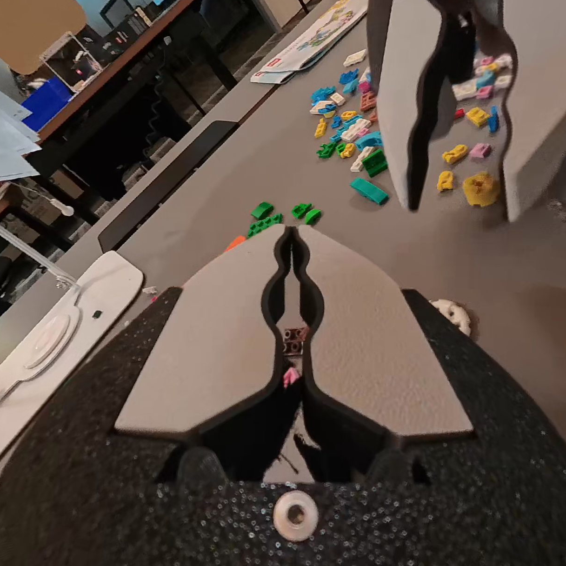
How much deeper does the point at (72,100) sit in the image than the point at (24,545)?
roughly 52.0 in
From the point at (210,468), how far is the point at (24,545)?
roughly 1.0 in
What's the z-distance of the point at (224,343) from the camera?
roughly 3.2 in
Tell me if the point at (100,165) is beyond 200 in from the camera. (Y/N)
N
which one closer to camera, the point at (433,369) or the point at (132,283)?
the point at (433,369)
